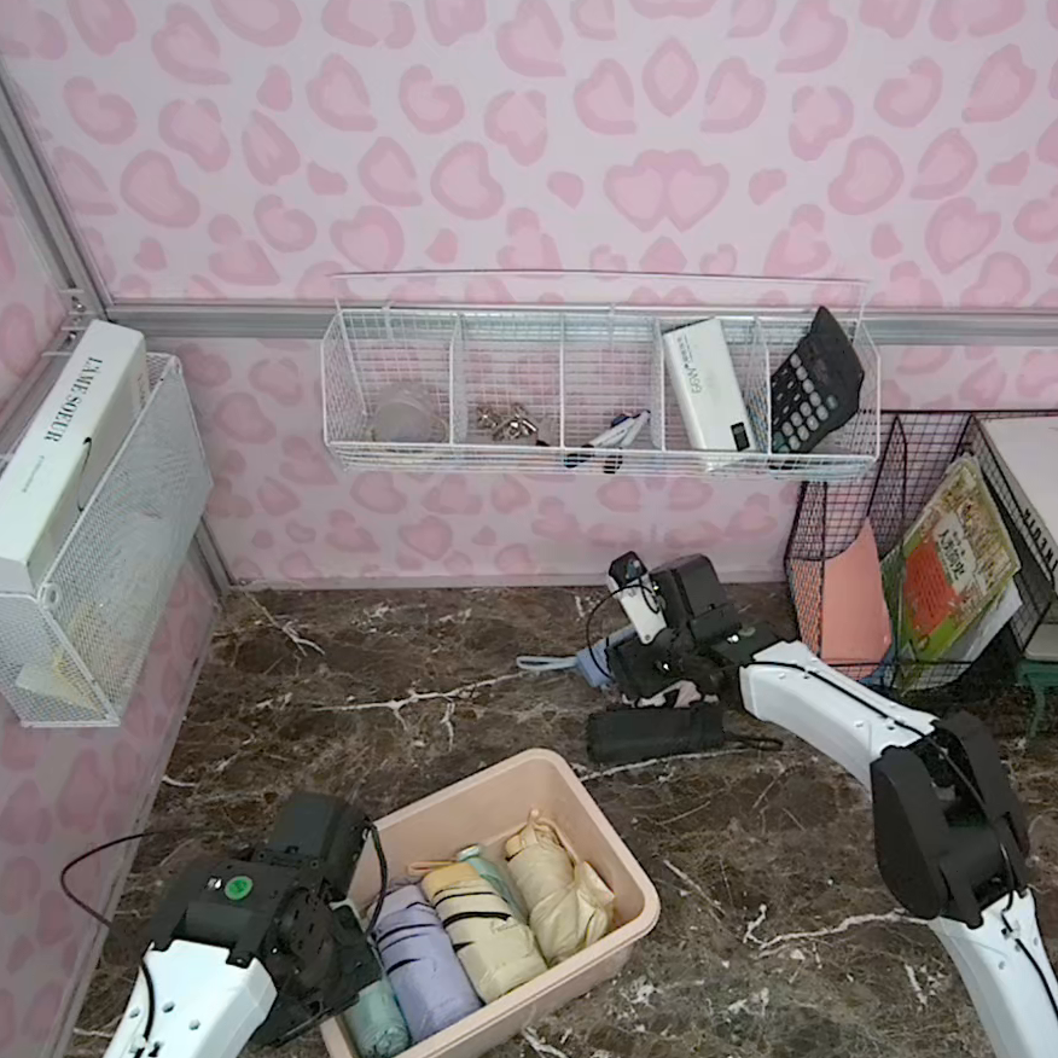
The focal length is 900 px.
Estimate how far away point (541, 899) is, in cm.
88.4
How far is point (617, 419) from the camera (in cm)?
101.2
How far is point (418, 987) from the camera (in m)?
0.78
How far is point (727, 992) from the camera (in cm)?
88.0
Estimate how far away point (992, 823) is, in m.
0.64
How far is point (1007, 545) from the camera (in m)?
0.96
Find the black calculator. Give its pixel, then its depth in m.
(818, 384), 0.931 m
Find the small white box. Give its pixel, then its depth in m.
(716, 411), 0.941 m
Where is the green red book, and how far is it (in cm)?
(953, 568), 104.1 cm
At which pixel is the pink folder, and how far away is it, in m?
(858, 605), 1.142 m
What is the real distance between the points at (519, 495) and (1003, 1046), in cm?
81.5
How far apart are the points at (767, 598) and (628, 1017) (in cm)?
58.3
